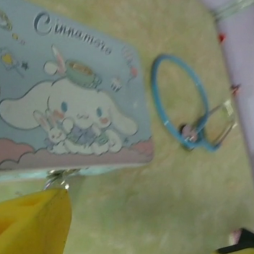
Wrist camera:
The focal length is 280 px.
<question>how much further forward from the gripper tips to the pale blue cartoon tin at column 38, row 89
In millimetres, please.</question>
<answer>109 mm.</answer>
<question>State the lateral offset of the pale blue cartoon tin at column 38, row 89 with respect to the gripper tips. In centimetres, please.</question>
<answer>Left: 9.1 cm.</answer>
